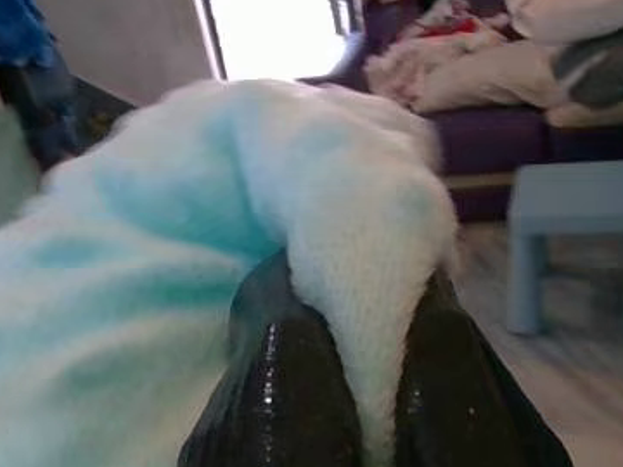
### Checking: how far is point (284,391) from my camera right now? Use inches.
2.4 inches

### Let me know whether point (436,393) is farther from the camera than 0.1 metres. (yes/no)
no

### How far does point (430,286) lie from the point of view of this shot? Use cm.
7.7 centimetres

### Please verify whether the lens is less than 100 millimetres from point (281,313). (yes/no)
yes

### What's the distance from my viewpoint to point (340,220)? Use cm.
8.0 centimetres

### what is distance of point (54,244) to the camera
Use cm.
11.8 centimetres

